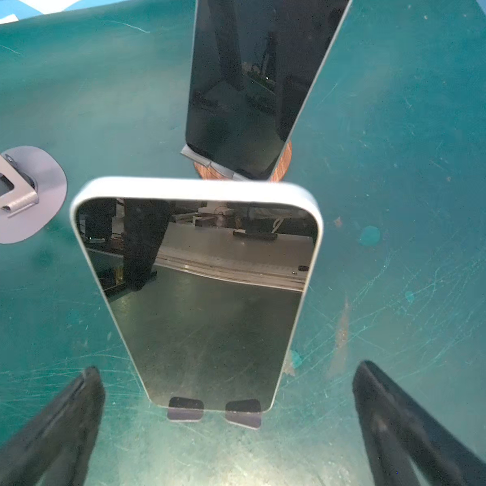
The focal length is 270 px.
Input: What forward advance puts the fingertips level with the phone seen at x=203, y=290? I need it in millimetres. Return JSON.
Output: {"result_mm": 16}
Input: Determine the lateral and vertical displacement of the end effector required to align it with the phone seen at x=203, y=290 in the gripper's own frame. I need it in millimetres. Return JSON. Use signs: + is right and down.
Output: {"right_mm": -6, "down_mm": -24}
